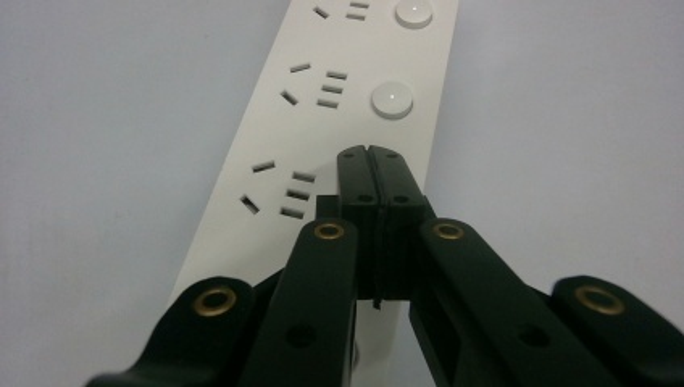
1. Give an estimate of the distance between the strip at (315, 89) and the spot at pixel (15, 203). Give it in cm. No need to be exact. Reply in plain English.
I'd say 15 centimeters.
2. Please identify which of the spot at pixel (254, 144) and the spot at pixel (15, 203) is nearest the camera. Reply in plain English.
The spot at pixel (254, 144) is in front.
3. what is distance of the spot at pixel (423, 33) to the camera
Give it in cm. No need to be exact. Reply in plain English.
The spot at pixel (423, 33) sits about 14 centimeters away.
